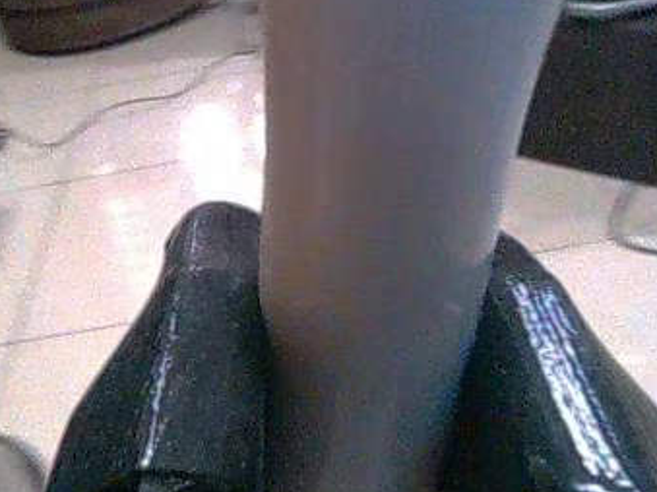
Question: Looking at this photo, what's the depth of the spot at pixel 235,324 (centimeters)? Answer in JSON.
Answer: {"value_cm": 6.9}

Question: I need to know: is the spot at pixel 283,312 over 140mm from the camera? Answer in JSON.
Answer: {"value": false}

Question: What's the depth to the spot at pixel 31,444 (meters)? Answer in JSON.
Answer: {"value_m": 1.035}

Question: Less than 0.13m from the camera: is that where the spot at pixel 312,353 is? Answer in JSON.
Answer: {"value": true}

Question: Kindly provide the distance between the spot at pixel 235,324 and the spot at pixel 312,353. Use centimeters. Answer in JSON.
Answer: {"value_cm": 0.7}

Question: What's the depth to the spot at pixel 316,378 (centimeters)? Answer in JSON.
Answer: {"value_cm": 7.0}

